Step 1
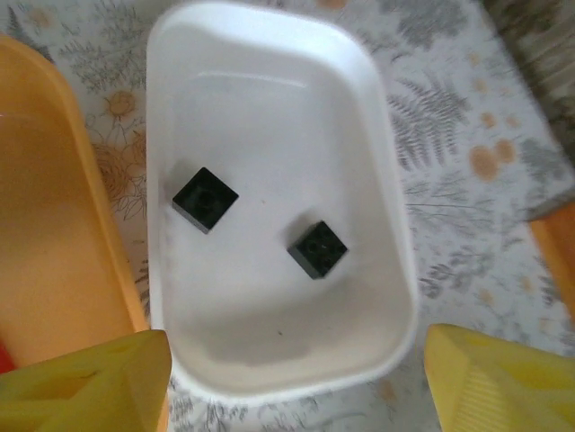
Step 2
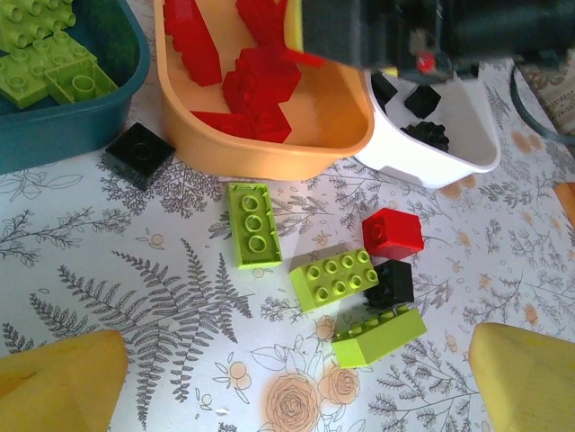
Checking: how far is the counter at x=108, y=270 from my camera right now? 213 millimetres
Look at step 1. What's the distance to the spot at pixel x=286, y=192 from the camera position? 280 millimetres
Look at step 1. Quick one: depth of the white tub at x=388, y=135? 250 millimetres
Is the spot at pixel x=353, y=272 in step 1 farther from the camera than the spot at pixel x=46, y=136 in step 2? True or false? true
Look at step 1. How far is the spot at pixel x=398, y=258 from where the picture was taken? 239 millimetres
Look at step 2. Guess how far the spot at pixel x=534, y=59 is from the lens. 158 millimetres
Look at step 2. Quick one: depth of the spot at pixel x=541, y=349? 73 millimetres
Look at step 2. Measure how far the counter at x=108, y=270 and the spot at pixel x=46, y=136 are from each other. 83 millimetres
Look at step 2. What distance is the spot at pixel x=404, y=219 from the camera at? 297 millimetres
